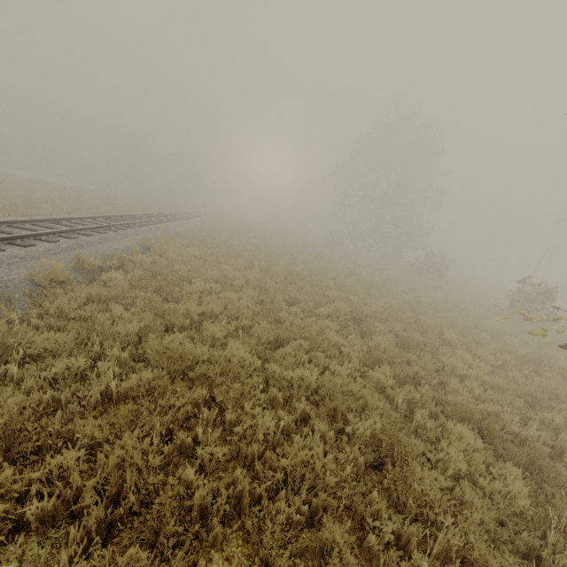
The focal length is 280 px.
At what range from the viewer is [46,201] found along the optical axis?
18328 millimetres

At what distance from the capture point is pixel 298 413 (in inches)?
177

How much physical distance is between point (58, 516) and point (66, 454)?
541mm

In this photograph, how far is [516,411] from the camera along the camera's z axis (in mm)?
5262

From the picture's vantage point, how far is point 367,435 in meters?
4.10

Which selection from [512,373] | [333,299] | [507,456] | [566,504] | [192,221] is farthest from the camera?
[192,221]

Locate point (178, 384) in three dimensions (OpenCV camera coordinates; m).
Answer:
(-1.57, 1.52, 4.23)

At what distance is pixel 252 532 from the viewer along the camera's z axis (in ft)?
9.69

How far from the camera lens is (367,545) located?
2988mm

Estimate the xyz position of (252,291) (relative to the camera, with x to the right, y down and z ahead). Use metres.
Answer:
(-1.07, 0.29, 9.61)

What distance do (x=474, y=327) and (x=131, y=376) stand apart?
14833mm

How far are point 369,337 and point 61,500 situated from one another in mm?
7738

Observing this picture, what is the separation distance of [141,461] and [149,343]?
2610mm

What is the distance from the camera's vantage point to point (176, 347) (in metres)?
4.87

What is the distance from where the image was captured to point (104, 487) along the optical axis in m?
2.68

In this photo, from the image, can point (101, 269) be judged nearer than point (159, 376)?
No

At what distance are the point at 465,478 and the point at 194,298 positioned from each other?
6.50 metres

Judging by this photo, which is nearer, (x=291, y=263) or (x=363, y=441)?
(x=363, y=441)

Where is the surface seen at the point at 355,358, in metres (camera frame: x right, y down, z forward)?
(1.72, 1.78, 6.74)

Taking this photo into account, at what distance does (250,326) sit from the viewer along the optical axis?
7609mm

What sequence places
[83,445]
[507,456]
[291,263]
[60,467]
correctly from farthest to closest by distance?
[291,263], [507,456], [83,445], [60,467]

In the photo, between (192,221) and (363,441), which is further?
(192,221)
